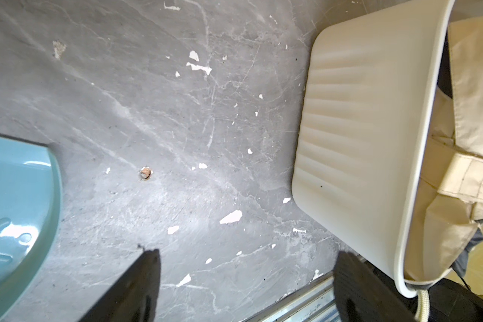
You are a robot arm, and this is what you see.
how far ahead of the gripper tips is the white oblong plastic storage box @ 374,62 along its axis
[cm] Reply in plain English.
To be level with the white oblong plastic storage box @ 374,62, the gripper must still advance 15.0 centimeters.
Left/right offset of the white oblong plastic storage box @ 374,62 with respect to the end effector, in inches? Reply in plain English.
Lining my fingers up with the white oblong plastic storage box @ 374,62 takes a sideways move of 4.4 inches right.
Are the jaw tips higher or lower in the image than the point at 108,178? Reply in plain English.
The jaw tips are lower in the image.
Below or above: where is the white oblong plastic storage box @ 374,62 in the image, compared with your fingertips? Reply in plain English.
In the image, the white oblong plastic storage box @ 374,62 is above the fingertips.
